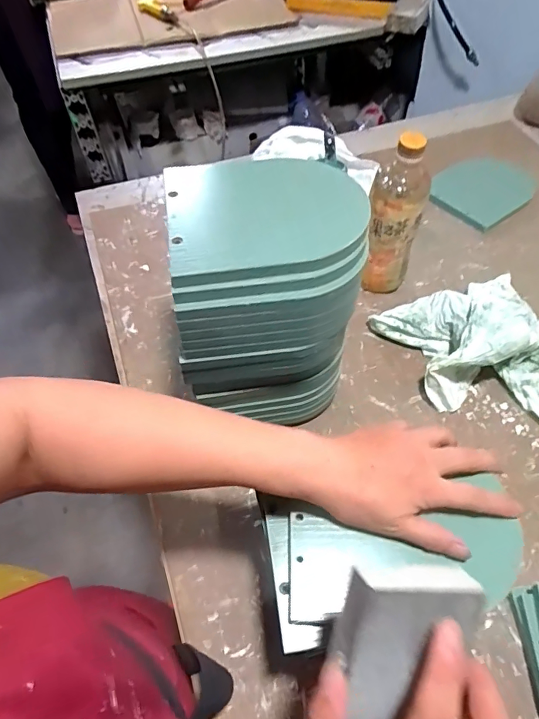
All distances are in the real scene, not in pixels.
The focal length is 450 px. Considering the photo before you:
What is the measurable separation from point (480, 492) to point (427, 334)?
30.9 cm

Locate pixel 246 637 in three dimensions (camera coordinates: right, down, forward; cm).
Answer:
(-2.1, 26.3, 38.9)

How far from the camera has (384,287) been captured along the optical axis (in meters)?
0.672

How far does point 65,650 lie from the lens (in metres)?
0.201

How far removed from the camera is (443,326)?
591 mm

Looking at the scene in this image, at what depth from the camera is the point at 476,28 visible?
130.8 centimetres

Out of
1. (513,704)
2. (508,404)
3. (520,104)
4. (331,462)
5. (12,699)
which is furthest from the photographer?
(520,104)

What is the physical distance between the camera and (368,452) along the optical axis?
0.325 m

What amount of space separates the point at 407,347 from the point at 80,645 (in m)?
0.512

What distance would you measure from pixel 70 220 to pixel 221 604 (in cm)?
260.0

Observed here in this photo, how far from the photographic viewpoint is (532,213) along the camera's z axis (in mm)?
790

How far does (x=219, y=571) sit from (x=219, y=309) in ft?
0.859

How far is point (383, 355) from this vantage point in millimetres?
605

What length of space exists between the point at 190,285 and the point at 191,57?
114.0cm

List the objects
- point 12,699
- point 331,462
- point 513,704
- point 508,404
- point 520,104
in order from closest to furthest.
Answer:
point 12,699
point 331,462
point 513,704
point 508,404
point 520,104

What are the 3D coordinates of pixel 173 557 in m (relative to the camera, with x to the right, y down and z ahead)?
(-0.098, 0.206, 0.437)

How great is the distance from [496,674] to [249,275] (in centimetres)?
41.1

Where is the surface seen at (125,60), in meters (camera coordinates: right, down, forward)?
(-0.374, -0.762, 1.310)

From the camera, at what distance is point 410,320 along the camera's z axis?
60.1cm

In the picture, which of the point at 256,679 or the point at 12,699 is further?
the point at 256,679

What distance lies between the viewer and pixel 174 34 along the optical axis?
1.439 m

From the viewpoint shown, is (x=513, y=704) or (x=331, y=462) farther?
(x=513, y=704)

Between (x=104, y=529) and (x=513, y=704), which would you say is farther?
(x=104, y=529)
